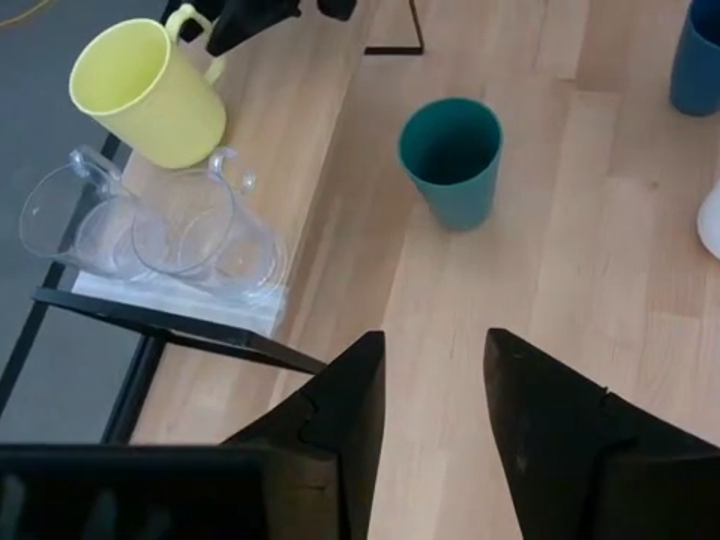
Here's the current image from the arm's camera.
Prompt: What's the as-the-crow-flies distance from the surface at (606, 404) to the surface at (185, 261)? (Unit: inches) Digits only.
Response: 14.7

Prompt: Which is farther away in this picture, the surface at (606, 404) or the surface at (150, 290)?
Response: surface at (150, 290)

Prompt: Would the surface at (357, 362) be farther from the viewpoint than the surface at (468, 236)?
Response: No.

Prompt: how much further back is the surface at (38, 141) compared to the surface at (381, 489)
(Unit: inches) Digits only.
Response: 56.3

